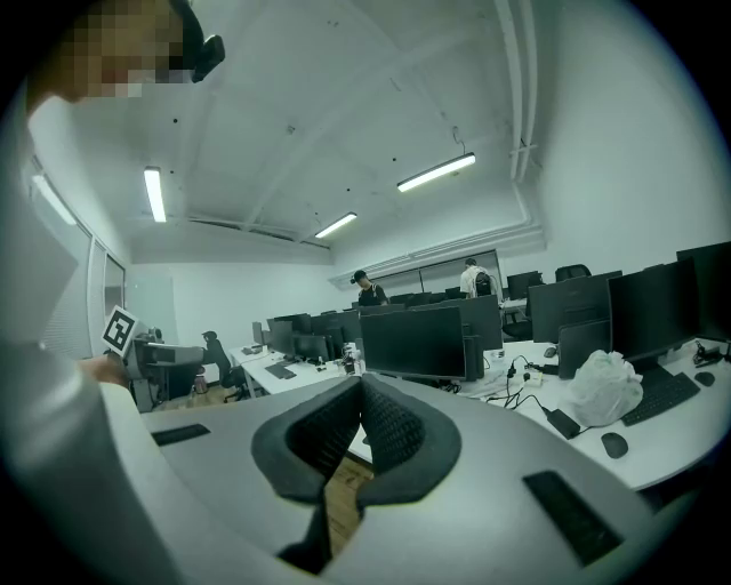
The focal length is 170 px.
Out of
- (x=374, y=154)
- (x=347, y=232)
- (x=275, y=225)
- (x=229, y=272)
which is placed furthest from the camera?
(x=347, y=232)

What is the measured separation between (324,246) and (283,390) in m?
5.03

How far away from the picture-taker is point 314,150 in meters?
2.10

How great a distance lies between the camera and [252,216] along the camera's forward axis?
3128 millimetres

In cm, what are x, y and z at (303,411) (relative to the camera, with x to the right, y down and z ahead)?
(-2.5, 5.0, 6.0)

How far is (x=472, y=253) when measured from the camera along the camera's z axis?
3.30 metres

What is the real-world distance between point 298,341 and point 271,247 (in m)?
3.29

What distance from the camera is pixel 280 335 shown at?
163.4 cm

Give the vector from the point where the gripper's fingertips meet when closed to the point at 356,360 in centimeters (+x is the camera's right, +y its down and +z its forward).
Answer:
(-4.1, 41.5, 99.0)

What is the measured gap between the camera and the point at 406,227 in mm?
3904

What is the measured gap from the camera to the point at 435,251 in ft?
11.60

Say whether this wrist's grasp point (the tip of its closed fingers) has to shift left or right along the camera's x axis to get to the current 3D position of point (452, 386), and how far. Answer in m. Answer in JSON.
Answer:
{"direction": "right", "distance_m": 0.468}

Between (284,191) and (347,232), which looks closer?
(284,191)

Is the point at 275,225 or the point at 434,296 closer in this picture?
the point at 434,296

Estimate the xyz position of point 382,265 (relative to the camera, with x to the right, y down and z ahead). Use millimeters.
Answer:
(444, -606, 4228)

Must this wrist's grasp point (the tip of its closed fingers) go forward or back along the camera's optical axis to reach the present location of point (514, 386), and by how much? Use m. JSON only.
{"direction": "forward", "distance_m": 0.484}

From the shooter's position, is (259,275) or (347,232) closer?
(259,275)

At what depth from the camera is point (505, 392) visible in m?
0.59

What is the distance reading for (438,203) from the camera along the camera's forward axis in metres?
3.35

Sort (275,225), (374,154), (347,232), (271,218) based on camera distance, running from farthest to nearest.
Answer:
(347,232)
(275,225)
(271,218)
(374,154)

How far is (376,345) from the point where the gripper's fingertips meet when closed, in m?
0.85

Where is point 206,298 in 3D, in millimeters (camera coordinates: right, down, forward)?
(-3137, 174, 2722)

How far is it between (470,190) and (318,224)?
11.917 feet

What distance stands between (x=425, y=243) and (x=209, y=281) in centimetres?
467.5

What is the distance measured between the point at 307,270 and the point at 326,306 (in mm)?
1181

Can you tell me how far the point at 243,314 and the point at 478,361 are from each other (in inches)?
158.48

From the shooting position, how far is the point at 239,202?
282.4 centimetres
